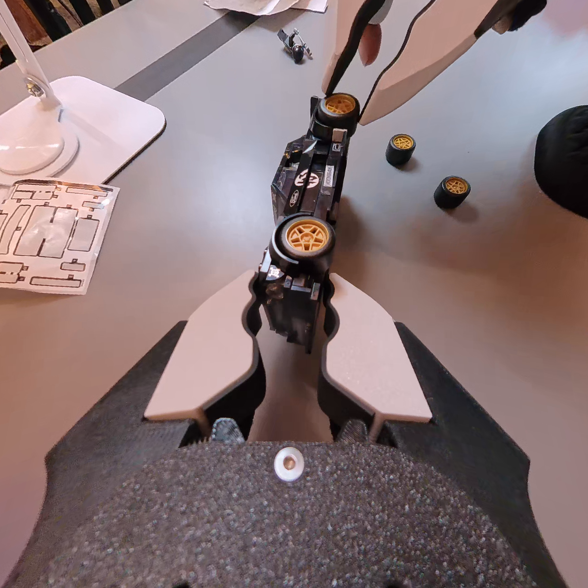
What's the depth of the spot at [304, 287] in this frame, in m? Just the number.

0.100

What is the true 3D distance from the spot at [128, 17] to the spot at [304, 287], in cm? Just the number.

51.7

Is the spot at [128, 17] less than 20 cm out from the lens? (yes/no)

no

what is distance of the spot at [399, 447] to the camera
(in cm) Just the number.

5.6

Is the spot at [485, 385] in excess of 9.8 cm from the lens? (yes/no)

yes

